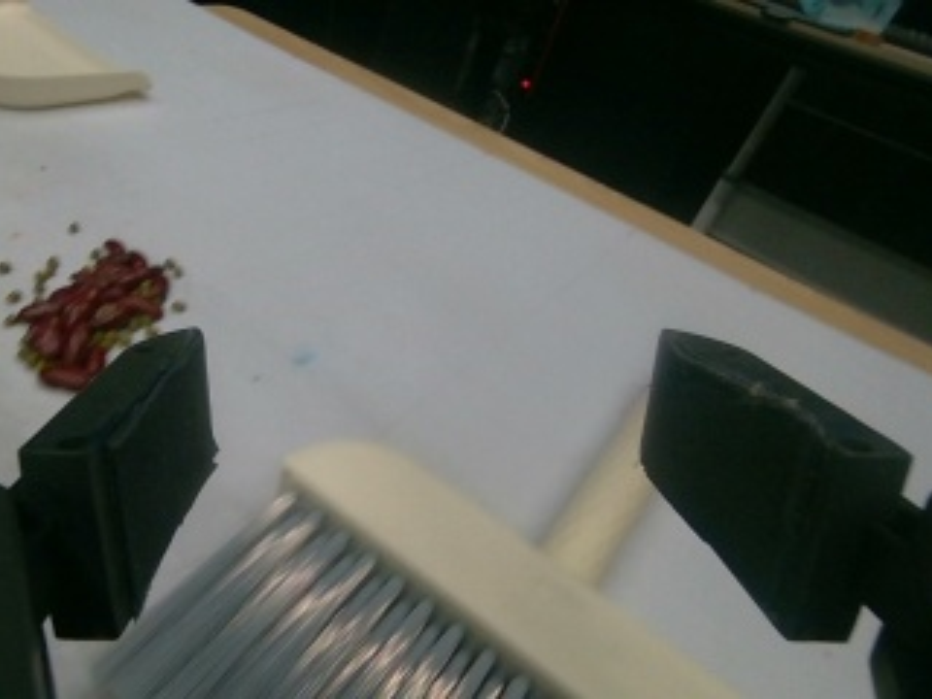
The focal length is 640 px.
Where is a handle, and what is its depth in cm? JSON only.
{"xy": [598, 516], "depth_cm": 22.4}
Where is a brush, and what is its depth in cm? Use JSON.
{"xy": [377, 595], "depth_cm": 18.1}
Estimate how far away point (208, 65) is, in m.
0.48
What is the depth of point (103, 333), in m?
0.24
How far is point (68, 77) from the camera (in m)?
0.36
